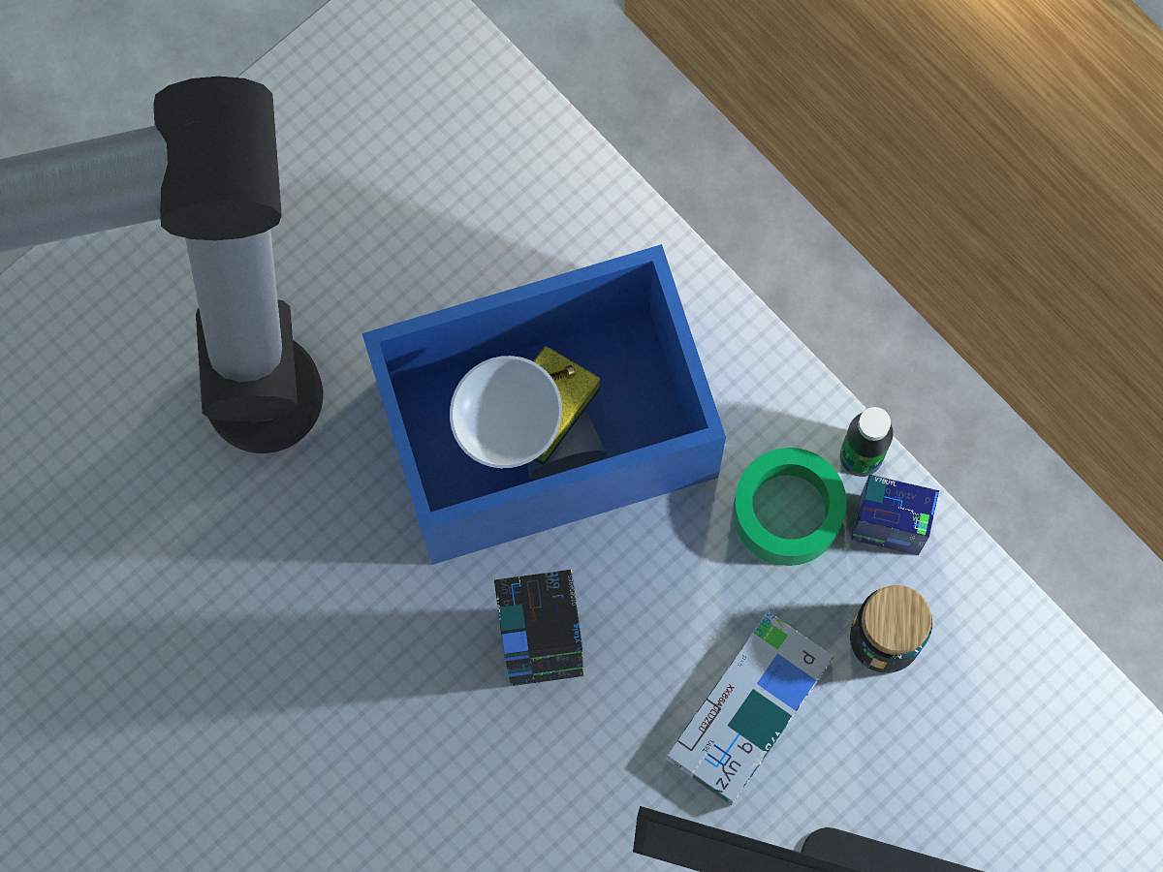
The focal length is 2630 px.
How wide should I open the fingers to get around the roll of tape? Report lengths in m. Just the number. 0.11
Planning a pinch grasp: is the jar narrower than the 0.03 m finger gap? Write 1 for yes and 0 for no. 0
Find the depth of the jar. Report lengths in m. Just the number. 2.50
